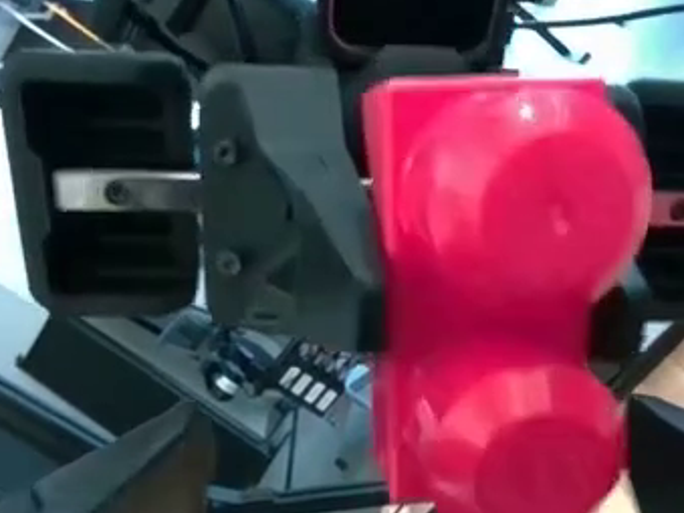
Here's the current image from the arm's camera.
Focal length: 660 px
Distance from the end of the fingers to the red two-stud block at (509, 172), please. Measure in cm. About 5.0 centimetres
